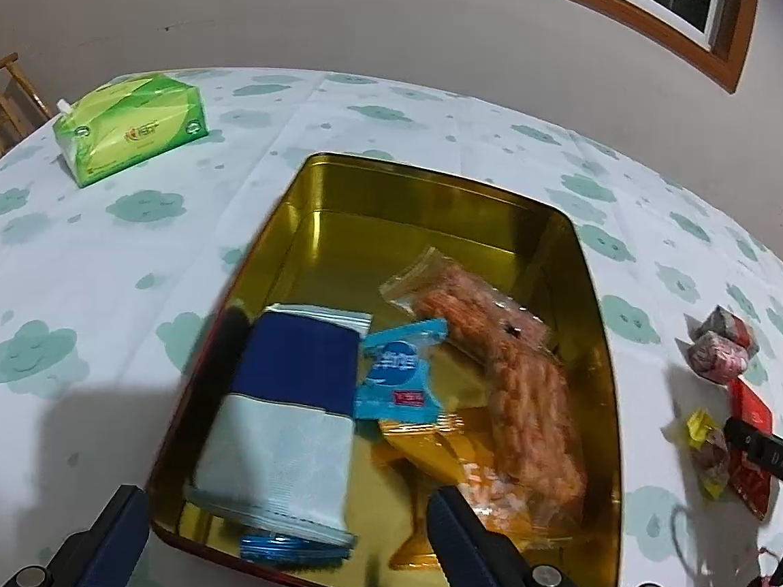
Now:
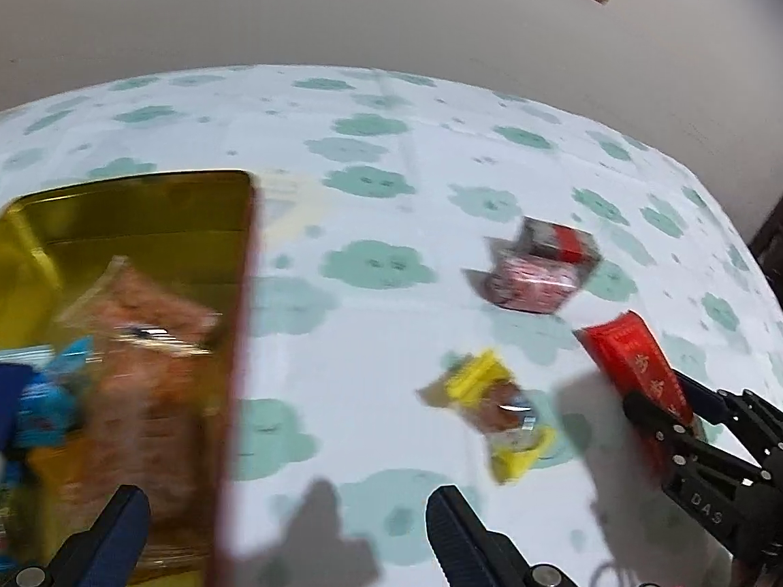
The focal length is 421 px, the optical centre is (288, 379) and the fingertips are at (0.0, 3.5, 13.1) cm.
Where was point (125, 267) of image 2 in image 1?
[446, 260]
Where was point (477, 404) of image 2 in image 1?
[700, 446]
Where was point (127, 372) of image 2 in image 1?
[527, 365]
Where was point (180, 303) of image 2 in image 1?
[512, 308]
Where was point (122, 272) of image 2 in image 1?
[445, 263]
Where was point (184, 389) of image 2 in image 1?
[563, 390]
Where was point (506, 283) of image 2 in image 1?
[710, 357]
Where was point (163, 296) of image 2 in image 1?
[494, 298]
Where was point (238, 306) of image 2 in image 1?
[600, 328]
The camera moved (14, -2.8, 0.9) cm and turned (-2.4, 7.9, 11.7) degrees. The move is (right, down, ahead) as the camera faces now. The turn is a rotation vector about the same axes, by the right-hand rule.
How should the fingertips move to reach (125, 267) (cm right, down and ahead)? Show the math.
Match in image 1: (446, 260)
Lens distortion: too large to triangulate
Estimated depth ≈ 22.8 cm
Right of the camera ≈ -9.6 cm
Down from the camera ≈ -6.5 cm
Offset = (right, down, depth) - fingertips = (-9.6, -6.5, 22.8) - (0.0, 3.5, 13.1) = (-9.6, -10.0, 9.7) cm
Is that point where the fingertips would close? no
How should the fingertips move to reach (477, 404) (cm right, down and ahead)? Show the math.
Match in image 1: (700, 446)
Lens distortion: too large to triangulate
Estimated depth ≈ 18.3 cm
Right of the camera ≈ 8.9 cm
Down from the camera ≈ 1.2 cm
Offset = (right, down, depth) - fingertips = (8.9, 1.2, 18.3) - (0.0, 3.5, 13.1) = (8.9, -2.3, 5.2) cm
Is that point where the fingertips would close? no
